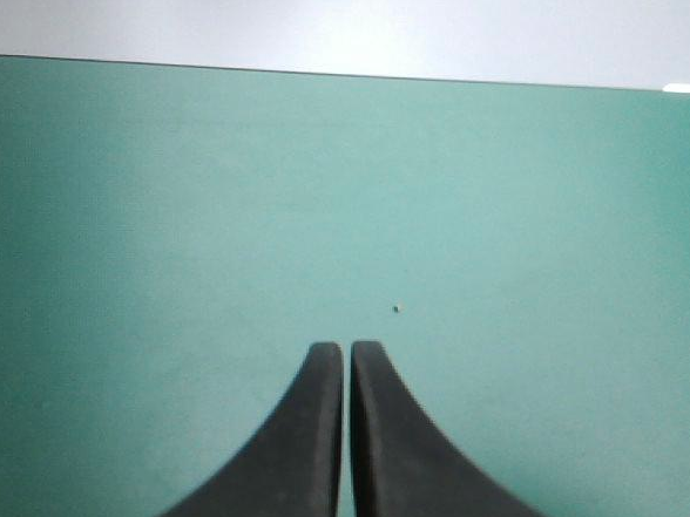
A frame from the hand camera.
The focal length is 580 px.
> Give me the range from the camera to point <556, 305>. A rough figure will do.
46 centimeters
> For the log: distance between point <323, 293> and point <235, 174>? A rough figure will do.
11 centimeters
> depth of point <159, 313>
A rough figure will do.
36 centimeters
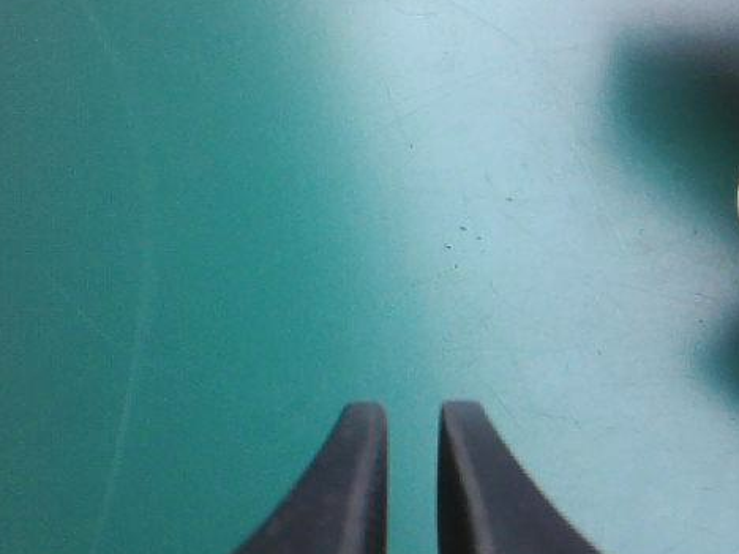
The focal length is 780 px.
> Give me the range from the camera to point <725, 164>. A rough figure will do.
39 centimeters
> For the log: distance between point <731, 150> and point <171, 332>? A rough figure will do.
30 centimeters
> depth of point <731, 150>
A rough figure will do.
39 centimeters
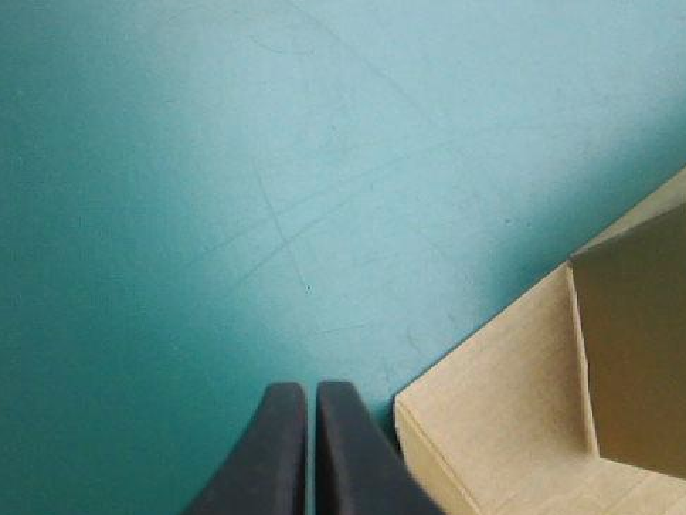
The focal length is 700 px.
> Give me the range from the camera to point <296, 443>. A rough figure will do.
9 centimeters
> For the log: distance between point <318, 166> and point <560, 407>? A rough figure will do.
15 centimeters
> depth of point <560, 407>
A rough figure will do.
32 centimeters
